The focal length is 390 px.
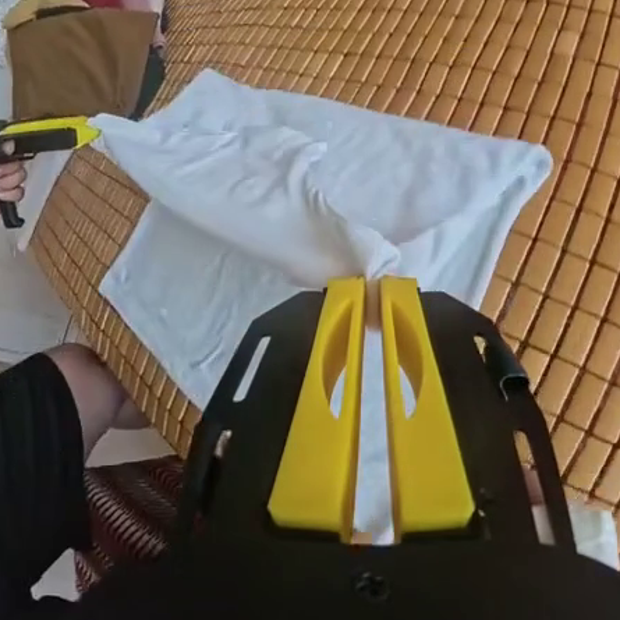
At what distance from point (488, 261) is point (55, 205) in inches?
33.04

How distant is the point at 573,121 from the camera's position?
0.834ft

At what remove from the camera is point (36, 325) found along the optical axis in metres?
1.493

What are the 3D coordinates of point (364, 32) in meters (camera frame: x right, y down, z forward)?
(0.055, -0.330, 0.392)

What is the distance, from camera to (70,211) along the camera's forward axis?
670mm

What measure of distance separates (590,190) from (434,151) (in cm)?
13.7

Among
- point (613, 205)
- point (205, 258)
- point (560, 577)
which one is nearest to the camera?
point (560, 577)

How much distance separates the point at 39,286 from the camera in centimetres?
140.8

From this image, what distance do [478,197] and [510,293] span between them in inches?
3.15

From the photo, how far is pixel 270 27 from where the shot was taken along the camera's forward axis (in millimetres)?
483

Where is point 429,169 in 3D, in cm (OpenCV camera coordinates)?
(10.0, -12.0, 30.8)

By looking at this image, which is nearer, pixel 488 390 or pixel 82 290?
pixel 488 390

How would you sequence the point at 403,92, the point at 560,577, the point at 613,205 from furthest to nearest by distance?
the point at 403,92 > the point at 613,205 > the point at 560,577

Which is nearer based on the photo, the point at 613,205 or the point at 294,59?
the point at 613,205

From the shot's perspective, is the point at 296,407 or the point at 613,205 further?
the point at 613,205

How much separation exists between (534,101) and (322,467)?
354 mm

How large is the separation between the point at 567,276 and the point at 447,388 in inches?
9.12

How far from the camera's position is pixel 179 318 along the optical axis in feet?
1.424

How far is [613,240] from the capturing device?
8.98 inches

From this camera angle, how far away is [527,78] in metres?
0.281

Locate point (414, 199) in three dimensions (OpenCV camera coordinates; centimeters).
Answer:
(8.6, -9.1, 30.7)

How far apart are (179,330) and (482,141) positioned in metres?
0.364

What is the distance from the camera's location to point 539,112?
271 mm
